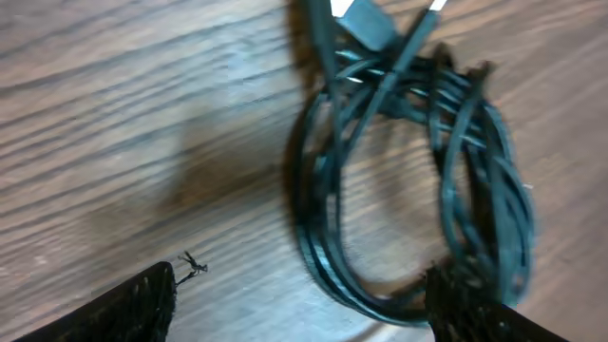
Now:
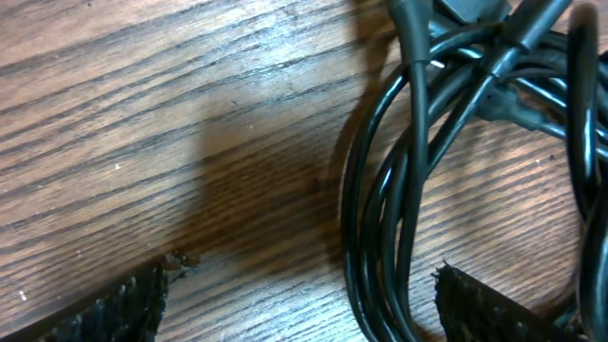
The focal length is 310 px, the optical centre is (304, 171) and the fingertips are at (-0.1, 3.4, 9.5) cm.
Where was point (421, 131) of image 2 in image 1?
[337, 132]
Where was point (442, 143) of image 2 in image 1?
[353, 140]
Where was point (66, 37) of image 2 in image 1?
[79, 60]
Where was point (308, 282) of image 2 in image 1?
[268, 243]
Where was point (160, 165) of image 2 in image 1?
[151, 155]
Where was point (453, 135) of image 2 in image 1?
[361, 134]
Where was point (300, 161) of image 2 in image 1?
[259, 151]
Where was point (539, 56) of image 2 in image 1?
[413, 75]
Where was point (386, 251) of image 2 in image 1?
[323, 220]
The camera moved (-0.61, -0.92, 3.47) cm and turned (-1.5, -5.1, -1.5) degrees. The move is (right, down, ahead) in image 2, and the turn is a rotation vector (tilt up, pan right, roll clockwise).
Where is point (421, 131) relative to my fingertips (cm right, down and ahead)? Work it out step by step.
In image 1: (337, 132)
Lens distortion: small
Corrected for the turn = (337, 132) rotated by (1.5, 5.1, 1.5) degrees = (367, 124)
Shift in x = 367 − 421 = -54 px
Pixels from centre = 367 − 304 = 63 px
Depth = (focal length × move right − pixels from centre × move ahead) / shift = (310 × (-0.61) − 63 × 3.47) / (-54) = (-189.1 − 218.61) / (-54) = -407.71 / (-54) = 7.6 cm
Right of the camera = (x − centre x) × depth / focal length = (421 − 304) × 7.6 / 310 = 2.9 cm
Down from the camera = (y − centre y) × depth / focal length = (131 − 171) × 7.6 / 310 = -1.0 cm
From the fingertips = (right, down, depth) − fingertips = (2.9, -1.0, 7.6) − (-0.1, 3.4, 9.5) = (3.0, -4.4, -1.9) cm
Between the fingers? no
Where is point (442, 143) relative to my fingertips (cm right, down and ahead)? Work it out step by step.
In image 1: (353, 140)
Lens distortion: small
Corrected for the turn = (353, 140) rotated by (1.5, 5.1, 1.5) degrees = (383, 133)
Shift in x = 383 − 442 = -59 px
Pixels from centre = 383 − 304 = 79 px
Depth = (focal length × move right − pixels from centre × move ahead) / shift = (310 × (-0.61) − 79 × 3.47) / (-59) = (-189.1 − 274.13) / (-59) = -463.23 / (-59) = 7.9 cm
Right of the camera = (x − centre x) × depth / focal length = (442 − 304) × 7.9 / 310 = 3.5 cm
Down from the camera = (y − centre y) × depth / focal length = (143 − 171) × 7.9 / 310 = -0.7 cm
From the fingertips = (right, down, depth) − fingertips = (3.5, -0.7, 7.9) − (-0.1, 3.4, 9.5) = (3.6, -4.1, -1.6) cm
Between the fingers? no
